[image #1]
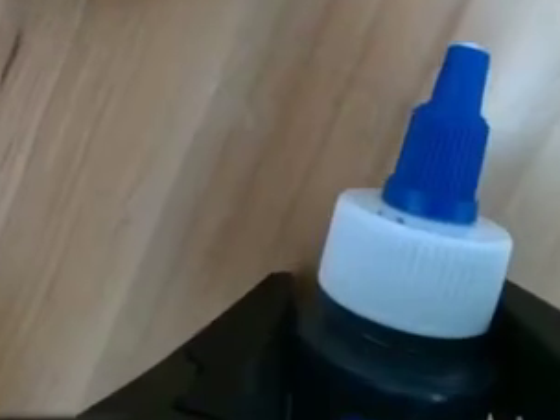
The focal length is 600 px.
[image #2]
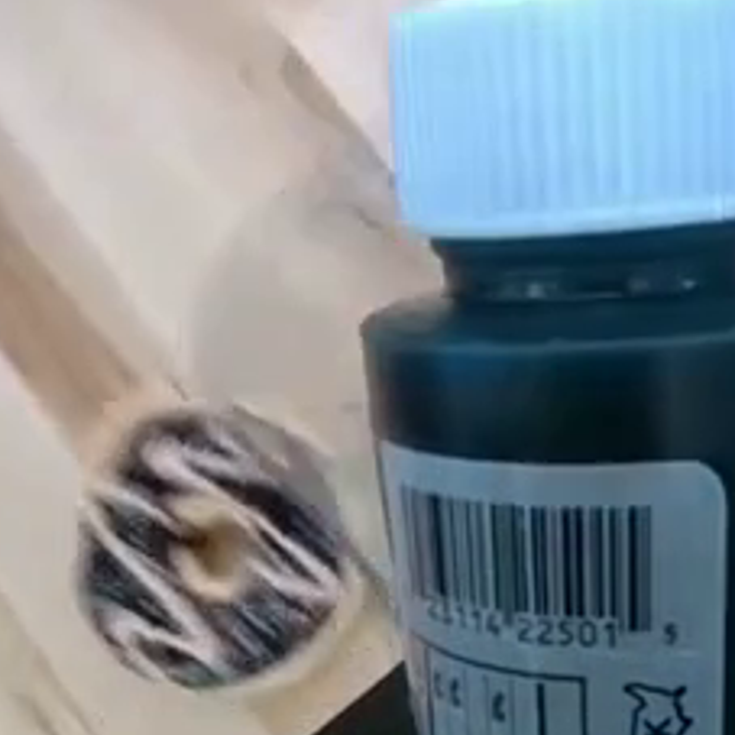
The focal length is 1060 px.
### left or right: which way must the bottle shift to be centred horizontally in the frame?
Left.

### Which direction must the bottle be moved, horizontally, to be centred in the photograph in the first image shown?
Left.

